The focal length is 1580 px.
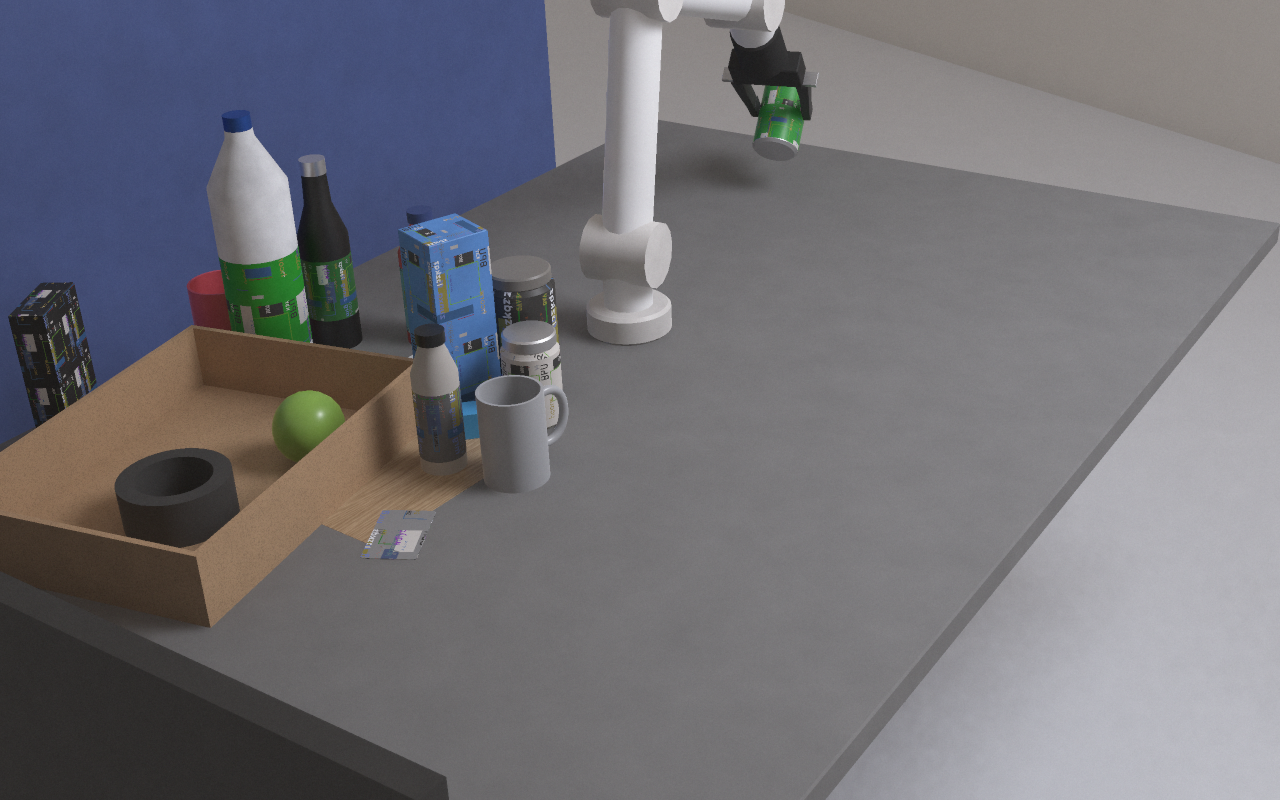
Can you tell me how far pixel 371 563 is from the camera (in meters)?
1.47

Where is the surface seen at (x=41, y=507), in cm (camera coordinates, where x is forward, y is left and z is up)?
(158.4, 60.0, -10.8)

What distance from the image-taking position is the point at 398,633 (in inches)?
54.07

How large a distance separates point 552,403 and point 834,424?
30.0 cm

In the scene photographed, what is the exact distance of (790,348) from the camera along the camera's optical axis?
1.84 metres

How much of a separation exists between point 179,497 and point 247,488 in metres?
0.11

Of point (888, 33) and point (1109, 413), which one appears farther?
point (888, 33)

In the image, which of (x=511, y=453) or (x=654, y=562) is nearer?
(x=654, y=562)

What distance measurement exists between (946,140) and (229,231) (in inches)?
135.81

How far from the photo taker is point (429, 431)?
62.60 inches

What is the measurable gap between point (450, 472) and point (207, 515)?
246mm

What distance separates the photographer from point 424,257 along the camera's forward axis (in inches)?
64.12

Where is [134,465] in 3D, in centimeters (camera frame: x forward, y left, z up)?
(155.4, 49.7, -6.4)

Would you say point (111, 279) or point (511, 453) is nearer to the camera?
point (511, 453)

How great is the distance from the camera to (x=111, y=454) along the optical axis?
65.97 inches

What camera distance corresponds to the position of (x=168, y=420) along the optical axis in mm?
1739

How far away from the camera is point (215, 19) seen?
6.910 feet
